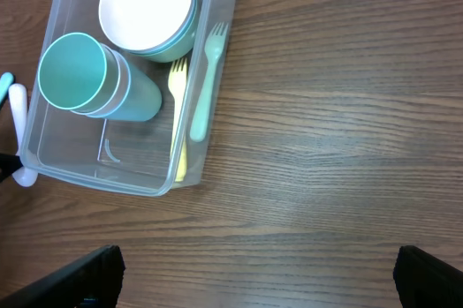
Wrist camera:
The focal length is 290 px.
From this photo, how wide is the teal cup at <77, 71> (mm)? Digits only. 81
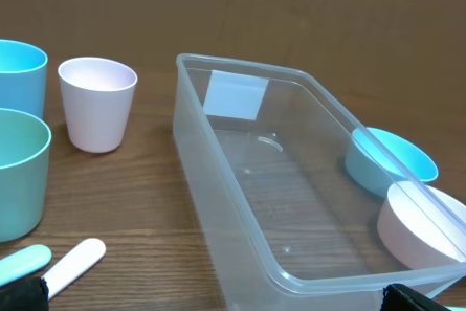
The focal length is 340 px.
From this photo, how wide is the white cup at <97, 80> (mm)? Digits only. 63
